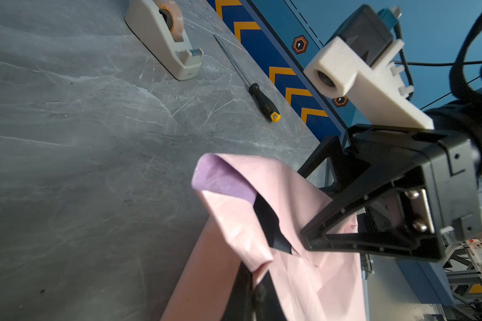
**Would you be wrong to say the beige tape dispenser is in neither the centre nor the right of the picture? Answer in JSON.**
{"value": "no"}

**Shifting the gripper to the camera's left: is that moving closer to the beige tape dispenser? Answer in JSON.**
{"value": "yes"}

